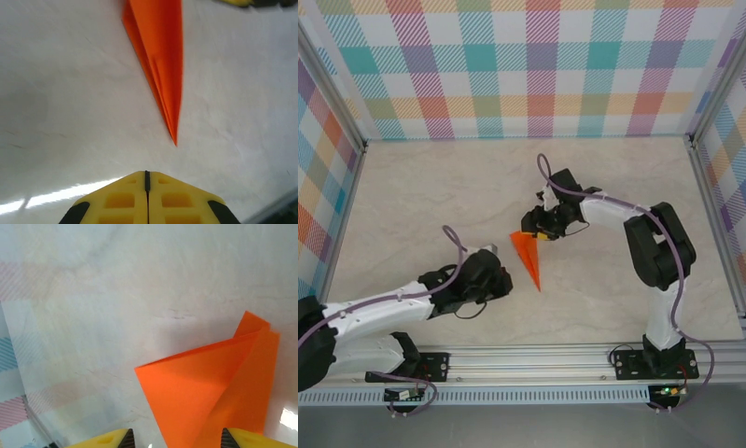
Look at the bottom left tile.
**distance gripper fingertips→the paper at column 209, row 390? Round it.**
approx 0.04 metres

